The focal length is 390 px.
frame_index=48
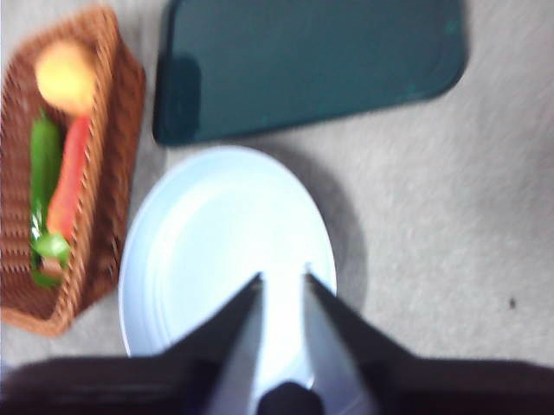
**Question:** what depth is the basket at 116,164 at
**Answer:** Somewhere near 336 mm.

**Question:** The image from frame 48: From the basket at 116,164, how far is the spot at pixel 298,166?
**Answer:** It's about 161 mm.

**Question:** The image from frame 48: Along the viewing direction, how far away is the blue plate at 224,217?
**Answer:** Estimated at 314 mm.

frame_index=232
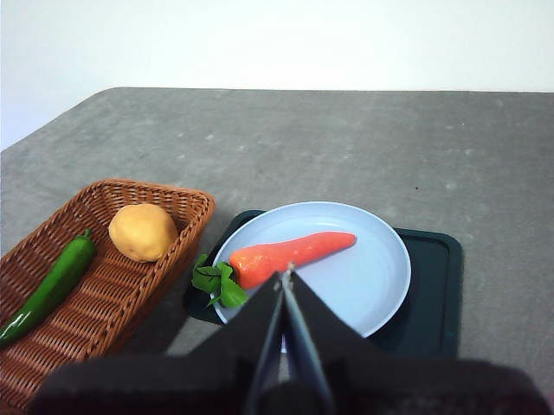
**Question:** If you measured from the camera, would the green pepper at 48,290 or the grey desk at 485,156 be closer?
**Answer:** It's the green pepper.

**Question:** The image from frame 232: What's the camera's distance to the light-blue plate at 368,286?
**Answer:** Roughly 387 mm.

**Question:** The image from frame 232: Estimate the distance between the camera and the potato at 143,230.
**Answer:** Around 422 mm.

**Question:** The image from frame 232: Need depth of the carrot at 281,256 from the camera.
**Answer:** Roughly 396 mm from the viewpoint.

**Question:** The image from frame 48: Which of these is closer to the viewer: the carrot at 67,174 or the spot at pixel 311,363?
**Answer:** Going with the spot at pixel 311,363.

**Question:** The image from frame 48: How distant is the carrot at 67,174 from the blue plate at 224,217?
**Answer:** Close to 161 mm.

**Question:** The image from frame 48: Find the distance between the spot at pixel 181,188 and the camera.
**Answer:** Approximately 318 mm.

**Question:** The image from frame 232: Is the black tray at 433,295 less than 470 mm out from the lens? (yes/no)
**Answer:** Yes

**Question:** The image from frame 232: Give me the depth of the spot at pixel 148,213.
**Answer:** It's 432 mm away.

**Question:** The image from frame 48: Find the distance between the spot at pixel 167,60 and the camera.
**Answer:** 388 mm from the camera.

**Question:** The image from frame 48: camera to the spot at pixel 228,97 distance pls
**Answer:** Somewhere near 336 mm.

